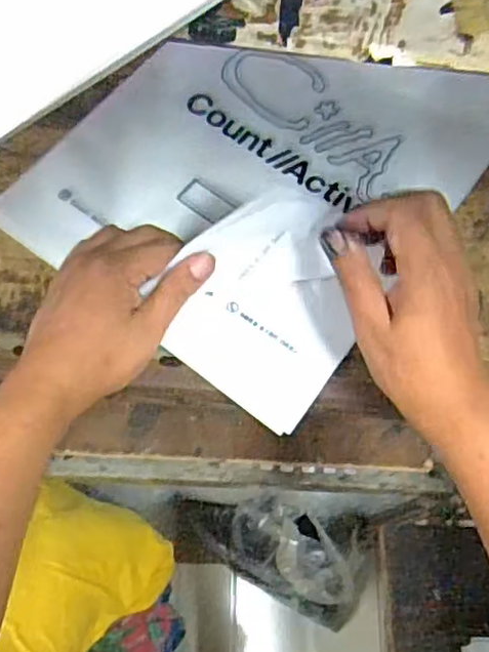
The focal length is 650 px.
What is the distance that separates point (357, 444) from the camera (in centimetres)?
77.9

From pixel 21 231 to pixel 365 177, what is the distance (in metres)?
0.266

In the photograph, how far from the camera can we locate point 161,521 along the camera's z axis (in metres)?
1.354

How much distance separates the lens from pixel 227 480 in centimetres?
75.8

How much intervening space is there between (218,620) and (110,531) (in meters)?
0.486

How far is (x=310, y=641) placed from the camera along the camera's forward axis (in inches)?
53.18

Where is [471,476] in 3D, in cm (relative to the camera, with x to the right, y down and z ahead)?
(12.2, 8.1, 35.0)

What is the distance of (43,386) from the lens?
362mm

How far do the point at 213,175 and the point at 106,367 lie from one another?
0.195 m

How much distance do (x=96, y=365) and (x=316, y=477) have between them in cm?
45.0

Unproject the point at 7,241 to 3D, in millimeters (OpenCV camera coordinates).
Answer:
(-172, -61, 467)

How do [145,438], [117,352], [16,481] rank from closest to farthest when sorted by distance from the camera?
1. [16,481]
2. [117,352]
3. [145,438]

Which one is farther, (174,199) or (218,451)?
(218,451)

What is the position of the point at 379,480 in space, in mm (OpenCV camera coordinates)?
(160, 183, 767)

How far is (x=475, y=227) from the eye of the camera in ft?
1.679

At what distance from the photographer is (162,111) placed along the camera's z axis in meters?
0.526

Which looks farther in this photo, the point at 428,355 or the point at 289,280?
the point at 289,280

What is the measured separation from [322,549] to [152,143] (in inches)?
36.55

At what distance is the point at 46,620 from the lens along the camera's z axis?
2.850ft

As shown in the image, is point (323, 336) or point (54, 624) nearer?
point (323, 336)

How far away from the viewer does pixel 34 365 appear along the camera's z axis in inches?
14.40

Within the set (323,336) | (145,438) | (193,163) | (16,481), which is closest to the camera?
(16,481)

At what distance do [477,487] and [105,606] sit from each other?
817 mm
